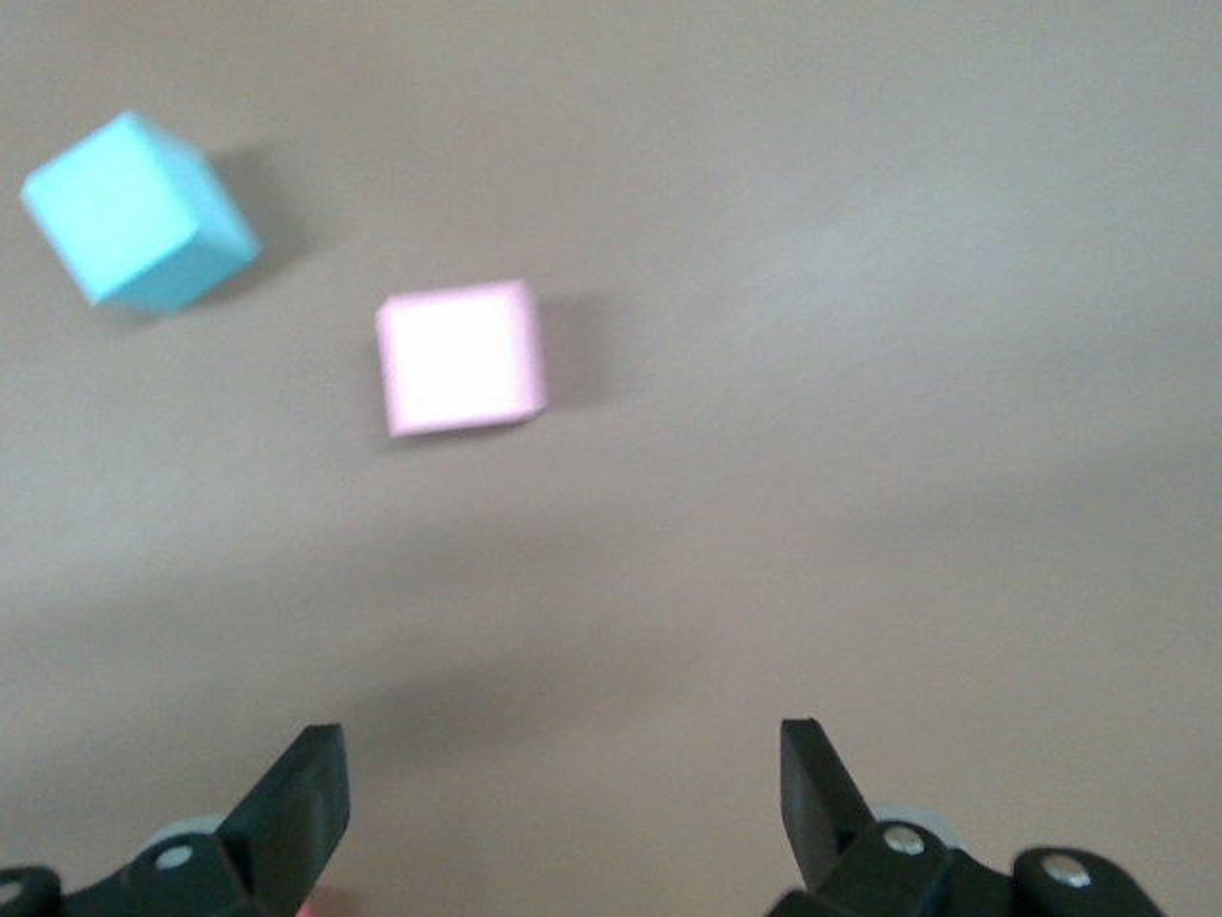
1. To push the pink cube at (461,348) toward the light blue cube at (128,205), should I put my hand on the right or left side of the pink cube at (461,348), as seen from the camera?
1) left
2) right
2
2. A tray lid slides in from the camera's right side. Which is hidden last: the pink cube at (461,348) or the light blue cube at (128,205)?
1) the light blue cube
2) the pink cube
1
